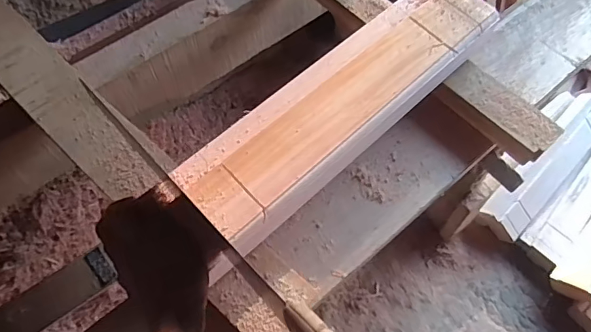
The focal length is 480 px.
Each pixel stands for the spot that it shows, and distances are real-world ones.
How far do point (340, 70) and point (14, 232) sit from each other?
80.8 cm

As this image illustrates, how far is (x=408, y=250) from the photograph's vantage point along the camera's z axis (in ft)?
4.141

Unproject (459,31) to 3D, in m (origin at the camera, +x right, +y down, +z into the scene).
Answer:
(0.201, -0.166, 0.574)

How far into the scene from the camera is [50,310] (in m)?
0.635

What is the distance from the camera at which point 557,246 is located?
1200mm

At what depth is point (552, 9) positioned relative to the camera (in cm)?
71.8

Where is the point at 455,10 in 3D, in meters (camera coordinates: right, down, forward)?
(0.203, -0.198, 0.591)

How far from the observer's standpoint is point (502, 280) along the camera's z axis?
1227mm

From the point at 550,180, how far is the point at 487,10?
0.810m

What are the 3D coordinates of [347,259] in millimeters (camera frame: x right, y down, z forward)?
(60, 105, 549)

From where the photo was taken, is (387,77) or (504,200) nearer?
(387,77)

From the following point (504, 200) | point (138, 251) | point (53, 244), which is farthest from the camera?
point (504, 200)

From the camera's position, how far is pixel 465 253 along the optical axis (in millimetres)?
1242

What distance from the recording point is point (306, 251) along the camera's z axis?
553 millimetres

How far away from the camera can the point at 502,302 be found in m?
1.207

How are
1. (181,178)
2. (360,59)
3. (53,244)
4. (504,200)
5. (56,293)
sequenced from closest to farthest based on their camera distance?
(181,178), (360,59), (56,293), (53,244), (504,200)

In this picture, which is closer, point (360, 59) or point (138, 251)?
point (138, 251)

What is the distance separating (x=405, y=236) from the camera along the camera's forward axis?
49.79 inches

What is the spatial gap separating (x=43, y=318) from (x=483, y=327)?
3.190 feet

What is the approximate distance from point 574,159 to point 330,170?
104.4 centimetres

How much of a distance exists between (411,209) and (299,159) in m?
0.166

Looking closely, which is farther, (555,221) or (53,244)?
(555,221)

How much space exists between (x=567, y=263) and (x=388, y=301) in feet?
1.481
